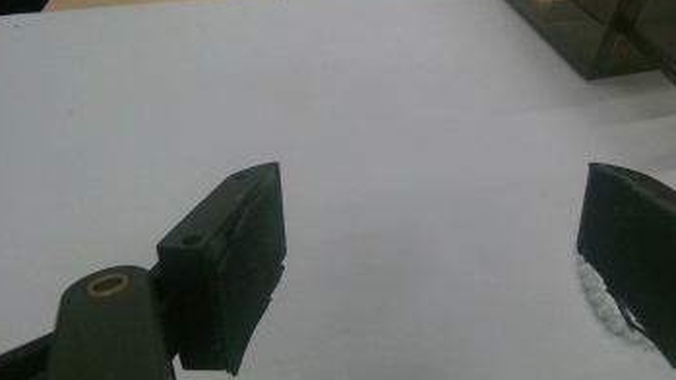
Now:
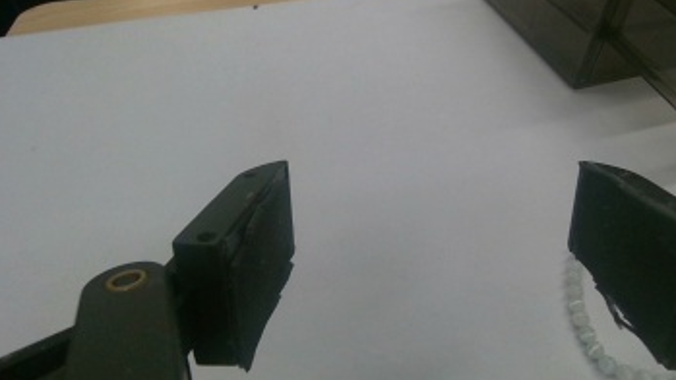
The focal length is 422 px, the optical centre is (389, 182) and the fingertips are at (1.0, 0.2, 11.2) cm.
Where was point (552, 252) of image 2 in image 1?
[562, 247]
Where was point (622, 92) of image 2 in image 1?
[636, 84]
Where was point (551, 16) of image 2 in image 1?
[567, 11]
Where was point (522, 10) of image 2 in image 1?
[538, 6]
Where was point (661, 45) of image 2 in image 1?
[675, 39]
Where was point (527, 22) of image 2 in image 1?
[543, 17]
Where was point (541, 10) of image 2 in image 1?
[557, 5]
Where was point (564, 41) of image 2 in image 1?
[579, 35]
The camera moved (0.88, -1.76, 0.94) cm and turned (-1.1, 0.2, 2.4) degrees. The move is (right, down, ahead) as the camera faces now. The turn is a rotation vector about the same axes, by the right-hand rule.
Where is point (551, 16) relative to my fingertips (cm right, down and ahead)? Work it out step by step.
Match in image 1: (567, 11)
Lens distortion: small
Corrected for the turn = (567, 11) rotated by (1.1, -0.2, -2.4) degrees = (559, -6)
Parallax in y = -6 - 16 = -22 px
Pixels from centre = -6 - 182 = -188 px
Depth = (focal length · move down - pixels from centre · move ahead) / parallax = (422 · (-1.76) - (-188) · 0.94) / (-22) = (-742.72 - (-176.72)) / (-22) = -566 / (-22) = 25.7 cm
Right of the camera = (x - centre x) · depth / focal length = (551 - 389) · 25.7 / 422 = 9.9 cm
Down from the camera = (y - centre y) · depth / focal length = (16 - 182) · 25.7 / 422 = -10.1 cm
Offset = (right, down, depth) - fingertips = (9.9, -10.1, 25.7) - (1.0, 0.2, 11.2) = (8.9, -10.3, 14.5) cm
Would the fingertips close on that exact spot? no
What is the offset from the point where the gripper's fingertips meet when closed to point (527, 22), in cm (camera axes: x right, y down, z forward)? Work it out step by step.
Match in image 1: (543, 17)
Lens distortion: small
Corrected for the turn = (543, 17) rotated by (1.1, -0.2, -2.4) degrees = (535, 1)
Parallax in y = 1 - 22 = -21 px
Pixels from centre = 1 - 182 = -181 px
Depth = (focal length · move down - pixels from centre · move ahead) / parallax = (422 · (-1.76) - (-181) · 0.94) / (-21) = (-742.72 - (-170.14)) / (-21) = -572.58 / (-21) = 27.3 cm
Right of the camera = (x - centre x) · depth / focal length = (527 - 389) · 27.3 / 422 = 8.9 cm
Down from the camera = (y - centre y) · depth / focal length = (22 - 182) · 27.3 / 422 = -10.4 cm
Offset = (right, down, depth) - fingertips = (8.9, -10.4, 27.3) - (1.0, 0.2, 11.2) = (7.9, -10.6, 16.1) cm
Would the fingertips close on that exact spot? no
